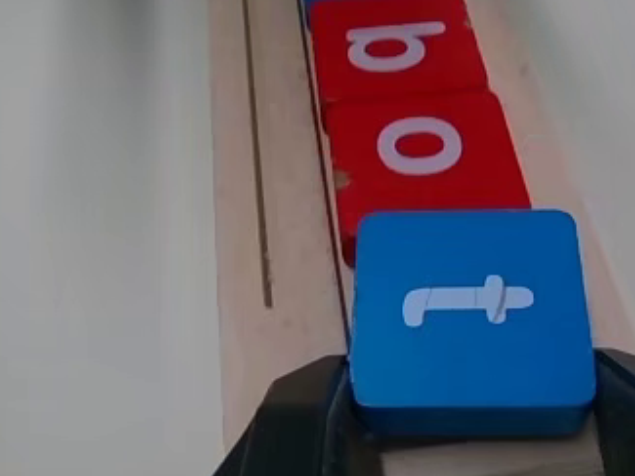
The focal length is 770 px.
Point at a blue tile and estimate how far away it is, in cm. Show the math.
Pixel: (471, 326)
Endpoints: (354, 323), (589, 323)
Size in the image = 589 - 354 = 235 px
Actual size ≈ 2.9 cm
Depth = focal length · actual size / size in the image = 770 · 2.9 / 235 = 9.5 cm
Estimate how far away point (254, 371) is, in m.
0.115
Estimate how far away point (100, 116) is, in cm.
16.3
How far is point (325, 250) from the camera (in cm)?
12.8
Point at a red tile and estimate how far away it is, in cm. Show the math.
Pixel: (419, 151)
Endpoints: (336, 187), (508, 133)
Size in the image = √((508 - 336)² + (187 - 133)²) = 180 px
Actual size ≈ 3.0 cm
Depth = focal length · actual size / size in the image = 770 · 3.0 / 180 = 12.8 cm
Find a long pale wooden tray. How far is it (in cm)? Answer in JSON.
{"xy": [284, 285], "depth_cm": 12.4}
